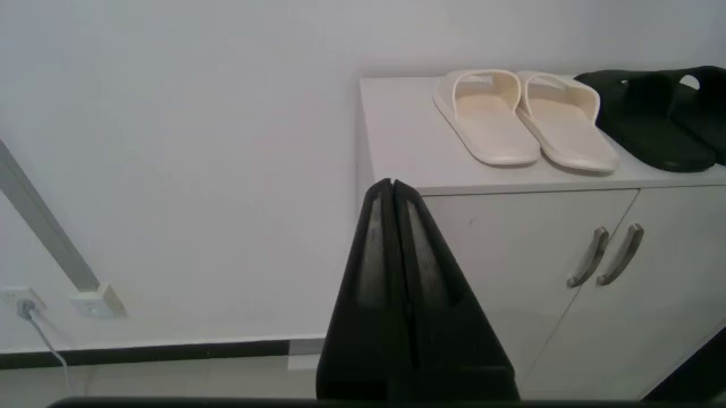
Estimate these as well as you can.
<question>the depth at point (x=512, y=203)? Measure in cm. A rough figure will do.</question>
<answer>33 cm</answer>
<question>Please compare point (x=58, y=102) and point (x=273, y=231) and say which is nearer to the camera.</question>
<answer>Point (x=58, y=102)</answer>
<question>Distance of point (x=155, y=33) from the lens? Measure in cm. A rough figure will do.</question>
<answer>46 cm</answer>
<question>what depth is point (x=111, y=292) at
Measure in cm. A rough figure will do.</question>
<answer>72 cm</answer>
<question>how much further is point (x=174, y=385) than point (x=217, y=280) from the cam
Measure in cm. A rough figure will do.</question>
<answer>11 cm</answer>
